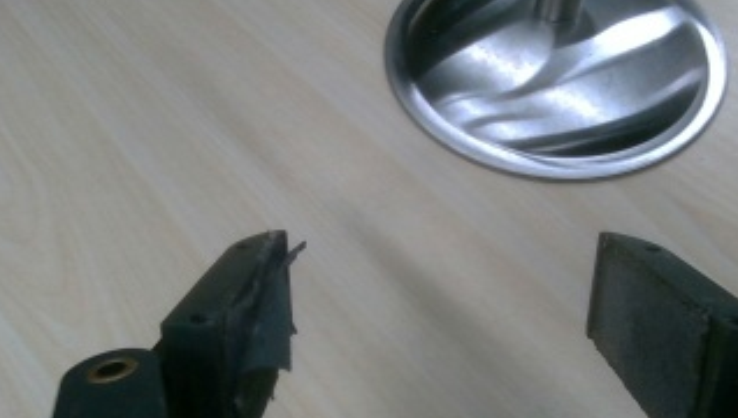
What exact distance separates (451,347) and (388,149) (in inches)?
3.29

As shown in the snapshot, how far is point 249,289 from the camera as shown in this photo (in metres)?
0.080

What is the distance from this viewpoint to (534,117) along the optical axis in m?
0.203

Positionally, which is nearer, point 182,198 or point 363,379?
point 363,379

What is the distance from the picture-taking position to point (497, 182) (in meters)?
0.193

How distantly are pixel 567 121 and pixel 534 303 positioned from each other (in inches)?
3.06

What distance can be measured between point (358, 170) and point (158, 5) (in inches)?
5.80

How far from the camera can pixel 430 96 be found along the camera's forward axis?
0.213 m

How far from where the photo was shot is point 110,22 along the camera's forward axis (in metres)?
0.260

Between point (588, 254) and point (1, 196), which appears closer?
point (588, 254)

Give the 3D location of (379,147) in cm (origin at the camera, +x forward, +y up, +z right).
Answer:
(20.7, 2.5, 0.5)

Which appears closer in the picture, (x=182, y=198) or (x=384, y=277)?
(x=384, y=277)

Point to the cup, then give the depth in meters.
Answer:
(611,114), 0.199 meters

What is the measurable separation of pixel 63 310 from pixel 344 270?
10.2cm

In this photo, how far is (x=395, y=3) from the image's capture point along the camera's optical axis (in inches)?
9.82

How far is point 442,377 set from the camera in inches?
6.25

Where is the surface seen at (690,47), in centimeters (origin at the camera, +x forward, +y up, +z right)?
(21.4, 7.0, 13.9)

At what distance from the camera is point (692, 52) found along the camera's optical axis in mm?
212
